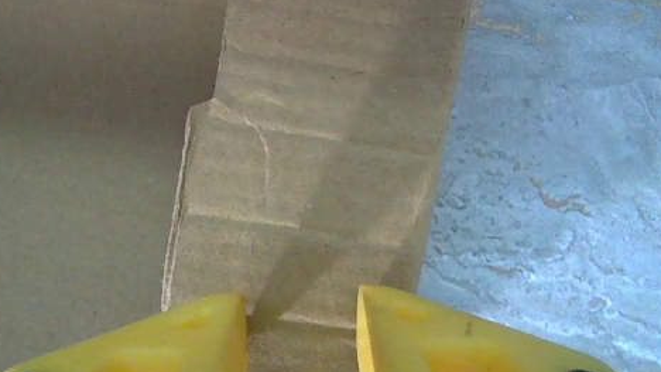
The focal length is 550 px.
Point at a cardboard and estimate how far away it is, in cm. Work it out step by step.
Position in the image: (310, 177)
Opposite edges: (193, 111), (440, 158)
Apparent size = sqrt((440 - 193)^2 + (158 - 111)^2) = 251 px
Real size ≈ 4.3 cm
Distance = focal length * real size / apparent size = 550 * 4.3 / 251 = 9.4 cm
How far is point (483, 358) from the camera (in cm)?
7.1
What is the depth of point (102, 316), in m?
0.148
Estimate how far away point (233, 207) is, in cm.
9.5
